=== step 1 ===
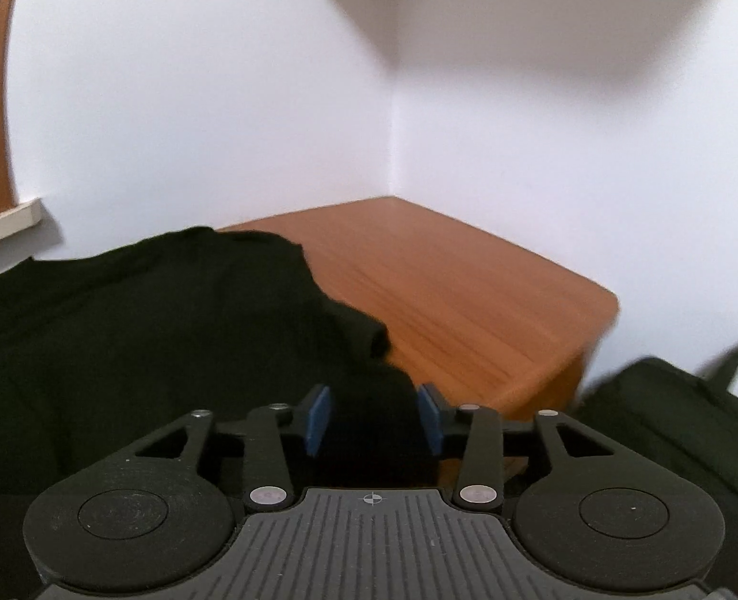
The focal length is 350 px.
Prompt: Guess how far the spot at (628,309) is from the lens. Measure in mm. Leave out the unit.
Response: 302

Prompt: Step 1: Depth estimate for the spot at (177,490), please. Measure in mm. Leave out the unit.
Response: 52

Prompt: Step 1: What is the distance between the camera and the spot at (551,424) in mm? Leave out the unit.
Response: 79

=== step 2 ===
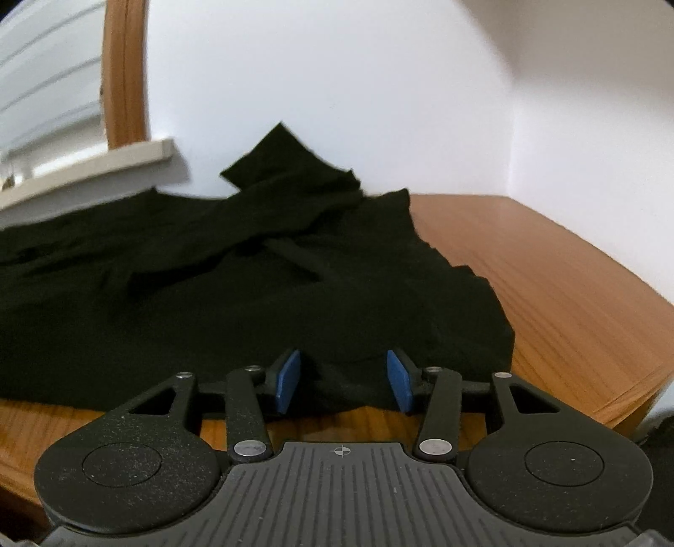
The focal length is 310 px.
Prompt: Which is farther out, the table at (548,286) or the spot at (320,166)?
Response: spot at (320,166)

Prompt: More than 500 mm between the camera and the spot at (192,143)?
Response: Nope

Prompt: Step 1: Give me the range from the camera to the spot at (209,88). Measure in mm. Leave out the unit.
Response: 377

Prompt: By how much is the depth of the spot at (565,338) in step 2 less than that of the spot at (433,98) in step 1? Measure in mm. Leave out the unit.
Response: 259

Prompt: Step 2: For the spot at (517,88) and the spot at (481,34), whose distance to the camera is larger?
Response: spot at (517,88)

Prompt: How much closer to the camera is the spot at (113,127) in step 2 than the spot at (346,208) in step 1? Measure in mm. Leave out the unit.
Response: 214

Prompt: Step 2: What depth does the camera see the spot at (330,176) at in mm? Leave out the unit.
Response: 385

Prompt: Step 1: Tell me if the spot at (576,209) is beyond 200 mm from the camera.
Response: Yep

